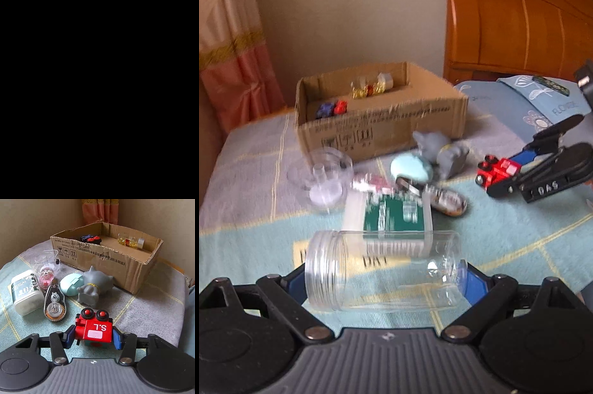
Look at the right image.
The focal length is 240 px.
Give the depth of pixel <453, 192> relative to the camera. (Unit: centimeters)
29.9 centimeters.
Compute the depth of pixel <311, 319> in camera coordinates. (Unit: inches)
2.5 inches.
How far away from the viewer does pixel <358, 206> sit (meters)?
0.226 meters.
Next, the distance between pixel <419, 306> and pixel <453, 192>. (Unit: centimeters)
20.2 centimeters.
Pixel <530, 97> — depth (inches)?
28.3 inches.
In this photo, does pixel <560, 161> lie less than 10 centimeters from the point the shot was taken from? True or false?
False.
